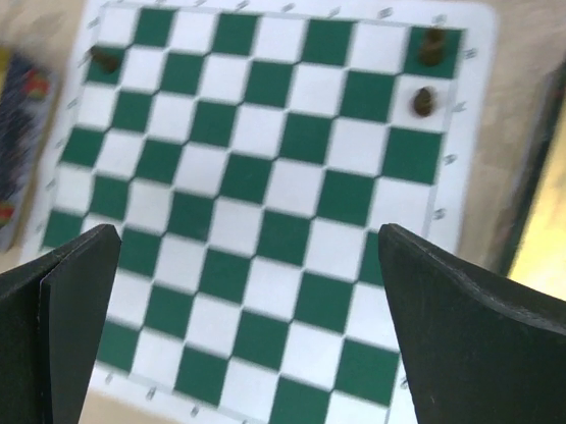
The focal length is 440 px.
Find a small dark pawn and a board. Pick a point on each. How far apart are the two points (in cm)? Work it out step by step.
Small dark pawn: pixel (431, 53), depth ≈ 28.9 cm
Board: pixel (248, 148), depth ≈ 33.5 cm
Difference in the image plane ≈ 13.4 cm
Depth difference = 33.5 - 28.9 = 4.6 cm
Total distance = sqrt(difference in the image plane^2 + depth difference^2) = sqrt(13.4^2 + 4.6^2) = 14.2 cm
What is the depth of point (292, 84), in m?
0.331
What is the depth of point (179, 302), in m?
0.334
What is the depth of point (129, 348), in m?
0.341
